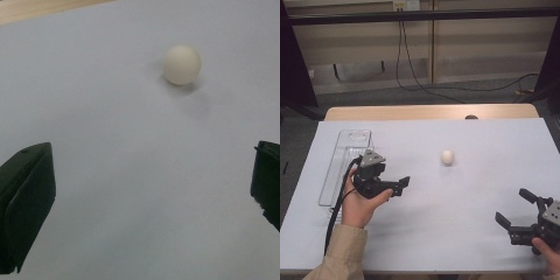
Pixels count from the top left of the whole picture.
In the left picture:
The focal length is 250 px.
**Question:** How wide is the ball at pixel (182, 65), for grasping purposes?
**Answer:** 3.8cm

**Question:** Give me the depth of the ball at pixel (182, 65).
**Answer:** 24.7cm

